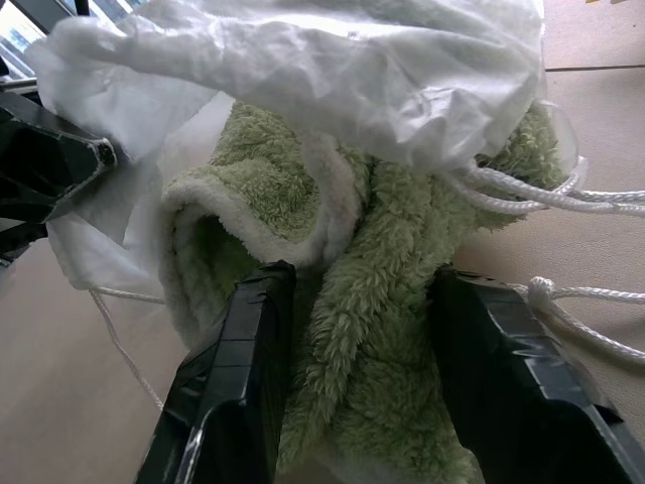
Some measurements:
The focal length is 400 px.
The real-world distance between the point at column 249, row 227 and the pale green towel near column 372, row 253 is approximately 1.2 inches.
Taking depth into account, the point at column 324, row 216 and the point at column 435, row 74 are 1.4 inches apart.
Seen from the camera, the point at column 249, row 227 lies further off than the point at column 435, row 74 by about 0.8 inches.
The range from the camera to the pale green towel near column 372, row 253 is 3.1 inches.
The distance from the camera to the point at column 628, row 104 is 5.6 inches.
